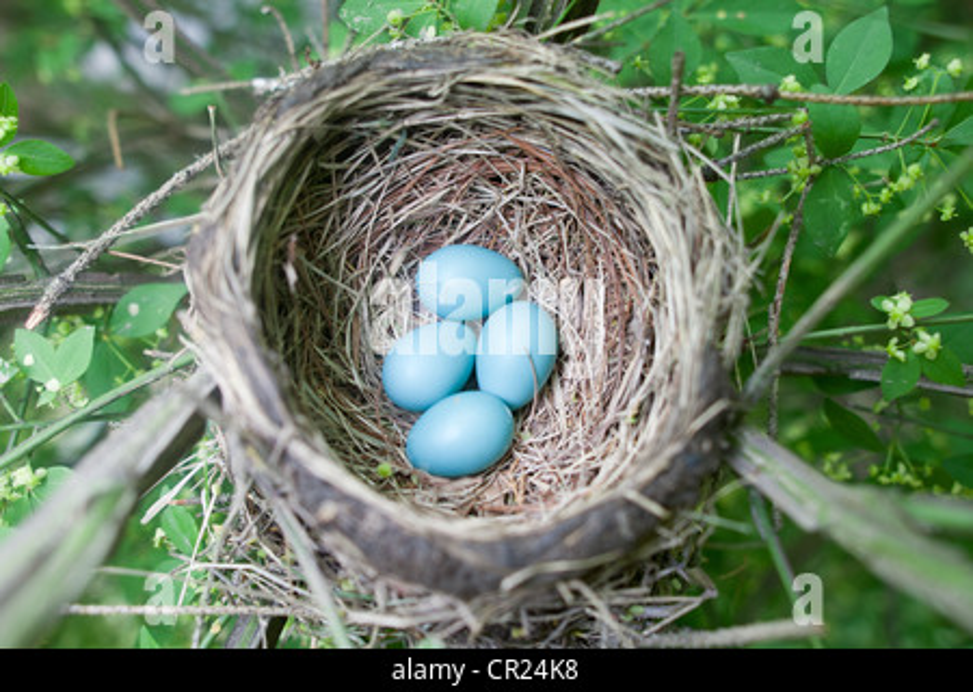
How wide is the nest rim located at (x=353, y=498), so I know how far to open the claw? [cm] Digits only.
11.5
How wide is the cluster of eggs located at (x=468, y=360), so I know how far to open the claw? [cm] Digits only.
4.4
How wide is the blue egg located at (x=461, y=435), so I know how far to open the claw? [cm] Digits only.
2.1
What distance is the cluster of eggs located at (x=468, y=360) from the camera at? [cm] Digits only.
28.4
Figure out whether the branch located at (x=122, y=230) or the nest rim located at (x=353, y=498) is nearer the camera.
nest rim
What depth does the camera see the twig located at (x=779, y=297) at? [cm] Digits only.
23.3
